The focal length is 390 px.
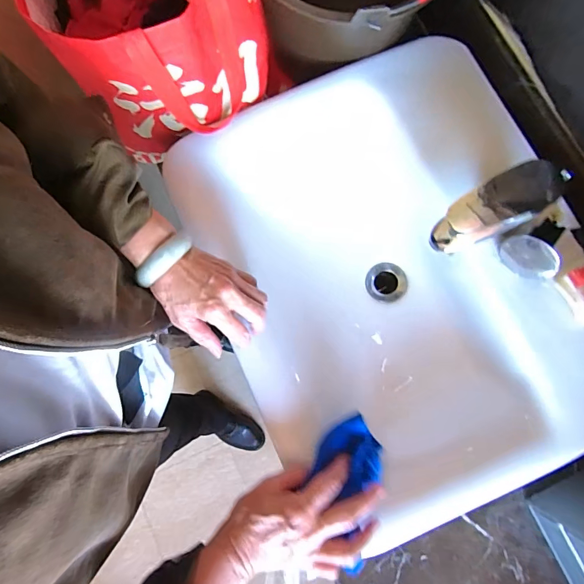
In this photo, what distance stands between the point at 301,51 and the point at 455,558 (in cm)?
68.1

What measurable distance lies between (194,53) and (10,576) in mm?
445

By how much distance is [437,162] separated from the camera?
50.9 centimetres

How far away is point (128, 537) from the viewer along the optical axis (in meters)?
1.037

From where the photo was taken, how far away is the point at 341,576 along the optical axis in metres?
0.500

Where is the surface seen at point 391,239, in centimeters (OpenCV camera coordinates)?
(14.7, -7.8, 57.3)

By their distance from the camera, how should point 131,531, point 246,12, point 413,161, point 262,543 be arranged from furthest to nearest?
point 131,531, point 413,161, point 246,12, point 262,543

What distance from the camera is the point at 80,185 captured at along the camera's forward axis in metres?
0.321

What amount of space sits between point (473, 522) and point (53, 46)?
0.725 meters

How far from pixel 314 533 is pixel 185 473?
89.2cm

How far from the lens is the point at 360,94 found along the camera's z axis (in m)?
0.494

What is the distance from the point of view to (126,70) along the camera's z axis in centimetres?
39.8

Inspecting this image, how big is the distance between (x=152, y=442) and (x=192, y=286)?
145mm

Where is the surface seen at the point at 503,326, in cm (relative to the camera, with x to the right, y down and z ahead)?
(26.3, 4.3, 48.1)

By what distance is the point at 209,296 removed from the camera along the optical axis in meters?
0.367

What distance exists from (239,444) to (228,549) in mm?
775

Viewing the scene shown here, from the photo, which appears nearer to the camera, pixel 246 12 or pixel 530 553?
pixel 246 12

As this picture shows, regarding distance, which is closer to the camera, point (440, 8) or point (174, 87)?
point (174, 87)

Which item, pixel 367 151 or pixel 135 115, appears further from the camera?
pixel 367 151

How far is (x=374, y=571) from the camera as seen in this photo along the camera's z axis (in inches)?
19.31

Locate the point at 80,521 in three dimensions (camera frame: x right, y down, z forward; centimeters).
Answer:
(-11.8, 12.7, 21.5)

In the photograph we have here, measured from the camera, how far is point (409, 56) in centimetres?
48.1

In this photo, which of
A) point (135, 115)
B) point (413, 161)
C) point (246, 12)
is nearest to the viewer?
point (246, 12)
